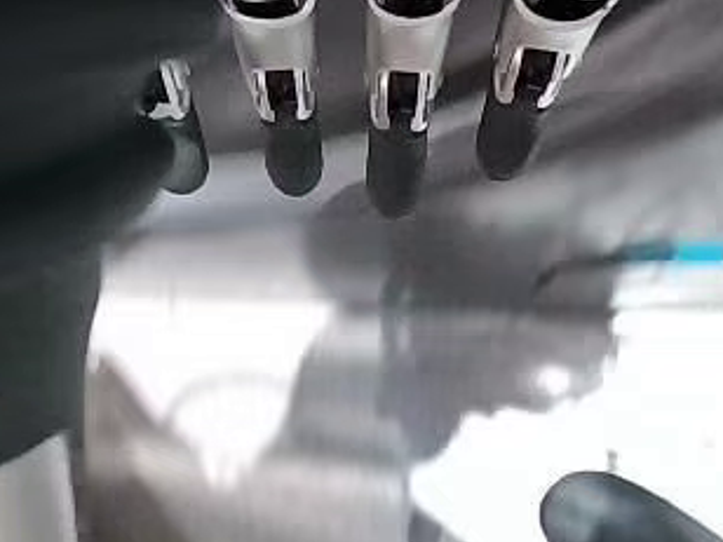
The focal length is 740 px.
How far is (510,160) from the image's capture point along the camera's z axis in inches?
6.90

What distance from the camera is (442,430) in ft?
1.644

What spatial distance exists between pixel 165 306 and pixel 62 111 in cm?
54.3

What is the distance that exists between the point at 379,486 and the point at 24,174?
18.54 inches

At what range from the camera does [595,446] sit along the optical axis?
1.563 ft

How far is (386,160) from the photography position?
177mm

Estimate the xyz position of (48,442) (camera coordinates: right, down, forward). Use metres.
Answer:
(-0.030, 0.016, 0.068)

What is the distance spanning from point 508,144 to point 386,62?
0.116ft

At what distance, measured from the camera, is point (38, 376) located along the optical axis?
0.210 feet

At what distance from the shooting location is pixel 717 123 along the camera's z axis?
0.773ft

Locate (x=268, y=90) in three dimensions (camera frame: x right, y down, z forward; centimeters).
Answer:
(-2.0, -3.8, 16.2)

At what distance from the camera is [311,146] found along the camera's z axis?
7.24 inches

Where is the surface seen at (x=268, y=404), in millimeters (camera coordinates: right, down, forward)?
(-69, 98, 535)

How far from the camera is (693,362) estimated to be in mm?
477

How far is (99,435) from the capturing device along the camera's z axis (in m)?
0.559

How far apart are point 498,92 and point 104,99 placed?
4.56 inches
